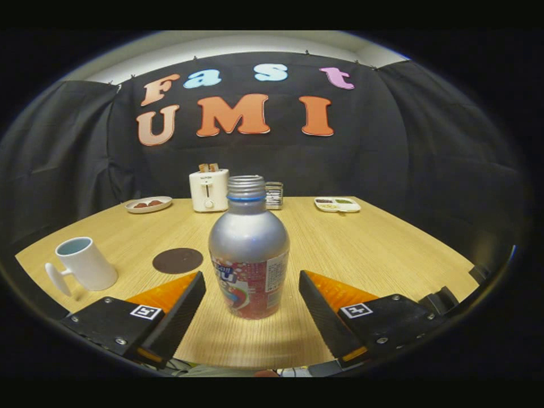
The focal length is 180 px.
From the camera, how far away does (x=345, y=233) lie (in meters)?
0.448

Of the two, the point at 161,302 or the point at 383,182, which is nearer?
the point at 161,302

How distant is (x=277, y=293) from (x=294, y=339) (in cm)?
7.8

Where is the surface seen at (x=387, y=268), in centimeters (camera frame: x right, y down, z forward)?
(22.9, 13.7, 27.6)

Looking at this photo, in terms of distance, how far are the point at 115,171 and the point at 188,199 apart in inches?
22.34

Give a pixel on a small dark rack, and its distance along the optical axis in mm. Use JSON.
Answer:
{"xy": [275, 195], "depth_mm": 667}

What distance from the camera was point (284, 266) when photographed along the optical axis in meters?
0.164

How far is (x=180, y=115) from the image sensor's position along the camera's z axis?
0.780 metres

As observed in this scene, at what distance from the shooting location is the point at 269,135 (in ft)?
2.710

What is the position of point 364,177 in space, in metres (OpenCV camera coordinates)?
(0.491, -0.161, 0.861)

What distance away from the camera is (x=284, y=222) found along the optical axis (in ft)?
1.741

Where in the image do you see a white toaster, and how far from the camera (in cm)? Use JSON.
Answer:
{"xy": [208, 190], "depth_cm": 62.4}

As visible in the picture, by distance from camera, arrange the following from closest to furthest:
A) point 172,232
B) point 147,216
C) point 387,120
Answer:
point 172,232, point 147,216, point 387,120

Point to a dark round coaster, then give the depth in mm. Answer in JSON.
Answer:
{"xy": [178, 260], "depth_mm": 317}

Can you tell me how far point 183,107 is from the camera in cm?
76.8

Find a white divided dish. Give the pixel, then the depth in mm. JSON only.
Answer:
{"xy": [338, 204], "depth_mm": 652}

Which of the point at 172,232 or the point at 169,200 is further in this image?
the point at 169,200

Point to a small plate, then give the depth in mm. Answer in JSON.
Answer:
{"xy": [148, 204], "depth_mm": 683}

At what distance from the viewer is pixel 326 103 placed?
769 mm

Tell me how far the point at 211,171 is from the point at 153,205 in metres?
0.315

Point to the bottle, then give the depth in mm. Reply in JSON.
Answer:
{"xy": [249, 250], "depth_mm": 137}

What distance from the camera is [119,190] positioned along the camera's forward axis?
835mm

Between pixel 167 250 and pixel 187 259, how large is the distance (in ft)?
0.227
